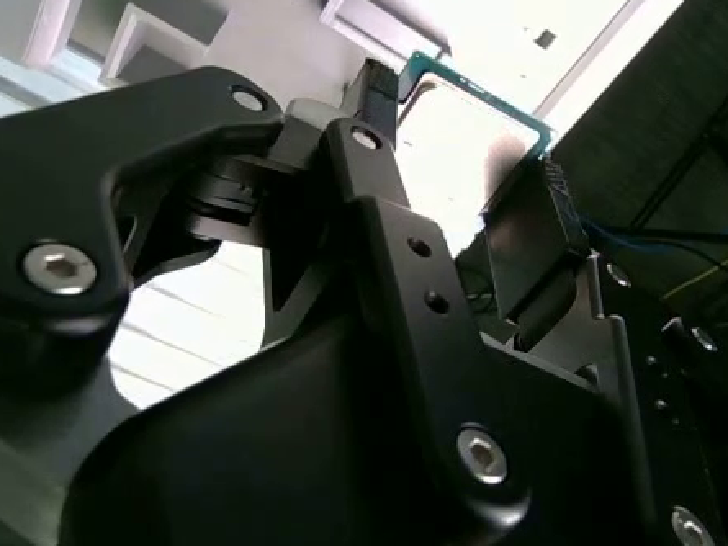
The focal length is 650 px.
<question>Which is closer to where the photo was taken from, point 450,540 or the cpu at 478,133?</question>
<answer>Point 450,540.</answer>
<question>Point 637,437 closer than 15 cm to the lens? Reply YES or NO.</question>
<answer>YES.</answer>
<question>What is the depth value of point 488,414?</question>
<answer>About 7.3 cm.</answer>
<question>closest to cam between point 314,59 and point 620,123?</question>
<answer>Point 314,59.</answer>
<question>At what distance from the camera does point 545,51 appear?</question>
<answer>About 29.8 cm.</answer>
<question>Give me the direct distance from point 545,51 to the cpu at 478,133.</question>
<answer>About 17.8 cm.</answer>
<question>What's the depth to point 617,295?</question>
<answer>About 11.7 cm.</answer>
